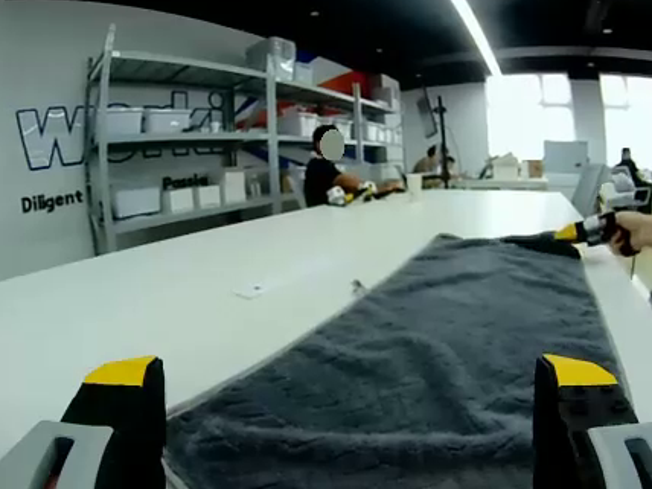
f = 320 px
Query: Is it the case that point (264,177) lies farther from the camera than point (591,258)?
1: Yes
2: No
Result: 1
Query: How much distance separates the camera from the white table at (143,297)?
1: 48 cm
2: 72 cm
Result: 1
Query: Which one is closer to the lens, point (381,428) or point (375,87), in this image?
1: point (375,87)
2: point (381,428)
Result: 2
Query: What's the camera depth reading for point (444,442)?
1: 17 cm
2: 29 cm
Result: 1
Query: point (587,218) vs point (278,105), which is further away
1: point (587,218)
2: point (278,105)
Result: 2
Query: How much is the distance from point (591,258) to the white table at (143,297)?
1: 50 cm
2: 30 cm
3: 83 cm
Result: 3
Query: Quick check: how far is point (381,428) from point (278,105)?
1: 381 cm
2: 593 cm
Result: 1
